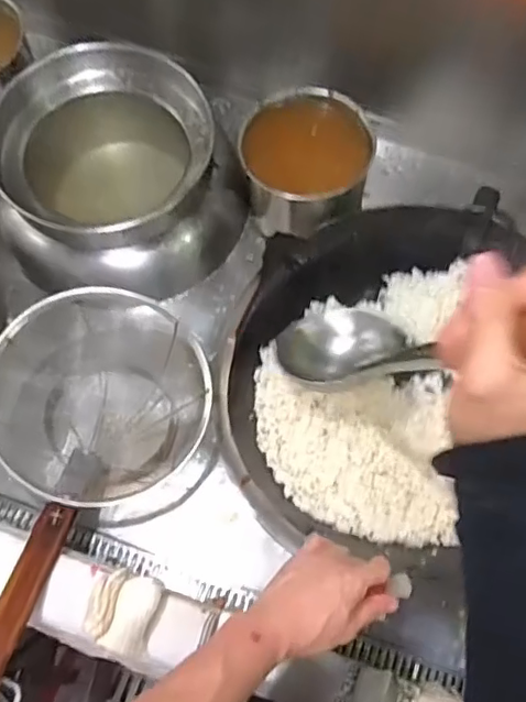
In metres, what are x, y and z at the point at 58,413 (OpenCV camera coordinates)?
(-0.295, 0.096, 0.918)

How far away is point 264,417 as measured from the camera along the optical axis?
0.762 meters

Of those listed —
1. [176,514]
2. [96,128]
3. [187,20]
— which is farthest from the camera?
[187,20]

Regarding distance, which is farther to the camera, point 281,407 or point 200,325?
point 200,325

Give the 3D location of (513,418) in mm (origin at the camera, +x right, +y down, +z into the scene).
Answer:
(147, 41, 359)

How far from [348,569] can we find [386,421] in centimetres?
27.4

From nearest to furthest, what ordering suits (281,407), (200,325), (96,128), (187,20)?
(281,407) → (200,325) → (96,128) → (187,20)

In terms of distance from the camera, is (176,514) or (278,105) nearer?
(176,514)

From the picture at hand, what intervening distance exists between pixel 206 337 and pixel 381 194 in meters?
0.393

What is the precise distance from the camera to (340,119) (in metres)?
0.969

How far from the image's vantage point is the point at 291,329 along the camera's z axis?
77.3cm

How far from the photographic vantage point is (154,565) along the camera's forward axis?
0.829m

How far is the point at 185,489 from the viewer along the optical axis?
866mm

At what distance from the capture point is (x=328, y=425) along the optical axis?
772mm

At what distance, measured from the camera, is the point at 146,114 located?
111.1 centimetres

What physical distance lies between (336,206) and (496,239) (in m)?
0.258

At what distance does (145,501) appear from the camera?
85.4 centimetres

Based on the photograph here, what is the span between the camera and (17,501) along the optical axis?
88.0cm

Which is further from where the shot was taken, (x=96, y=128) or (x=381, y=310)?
(x=96, y=128)

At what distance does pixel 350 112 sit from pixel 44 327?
0.526 m

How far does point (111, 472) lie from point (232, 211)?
0.447 meters

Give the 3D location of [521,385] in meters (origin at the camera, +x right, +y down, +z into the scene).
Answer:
(0.146, 0.021, 0.347)

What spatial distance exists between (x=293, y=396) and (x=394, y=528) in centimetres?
20.5
